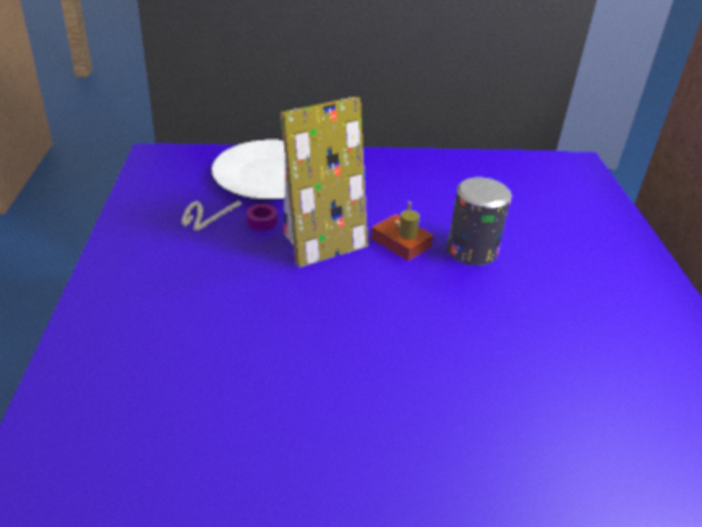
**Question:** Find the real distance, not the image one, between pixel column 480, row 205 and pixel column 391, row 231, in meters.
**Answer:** 0.146 metres

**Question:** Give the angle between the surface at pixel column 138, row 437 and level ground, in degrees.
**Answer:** 0°

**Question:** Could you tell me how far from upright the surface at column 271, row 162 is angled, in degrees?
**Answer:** 87°

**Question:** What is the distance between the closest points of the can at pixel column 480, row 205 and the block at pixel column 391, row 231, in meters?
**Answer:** 0.021 metres

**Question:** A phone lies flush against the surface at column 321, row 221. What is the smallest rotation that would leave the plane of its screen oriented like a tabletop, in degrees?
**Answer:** 77°

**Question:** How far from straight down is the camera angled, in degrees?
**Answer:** 52°

